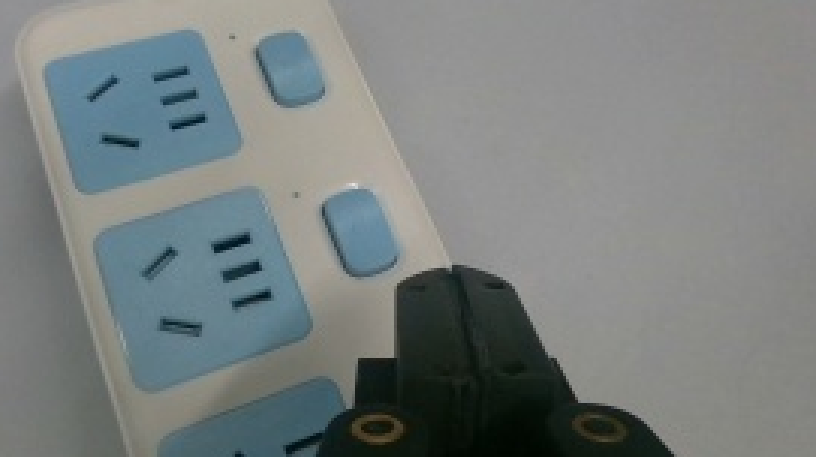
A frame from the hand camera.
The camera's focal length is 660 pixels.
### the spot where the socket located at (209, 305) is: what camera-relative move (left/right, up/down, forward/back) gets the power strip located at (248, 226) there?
Left: 0.6 cm, then down: 1.6 cm, then back: 0.6 cm.

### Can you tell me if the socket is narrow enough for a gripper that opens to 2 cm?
No.

